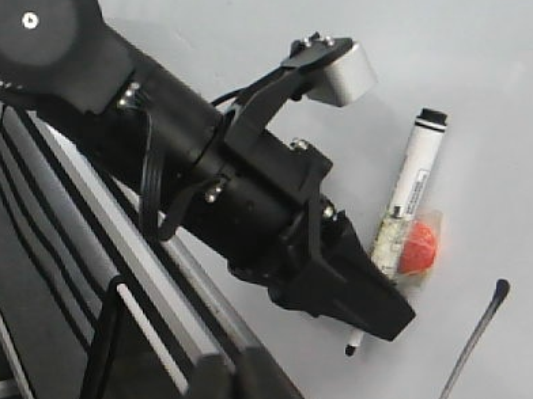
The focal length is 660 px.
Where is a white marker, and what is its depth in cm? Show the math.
Location: (430, 126)
Opposite edges: (380, 272), (435, 111)
Span in the image = sqrt((435 - 380)^2 + (272 - 111)^2) = 170 px
Physical span ≈ 8.6 cm
Depth = focal length * physical span / span in the image = 660 * 8.6 / 170 = 33.4 cm
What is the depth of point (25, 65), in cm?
26.5
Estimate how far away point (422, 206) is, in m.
0.348
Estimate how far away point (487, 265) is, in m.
0.319
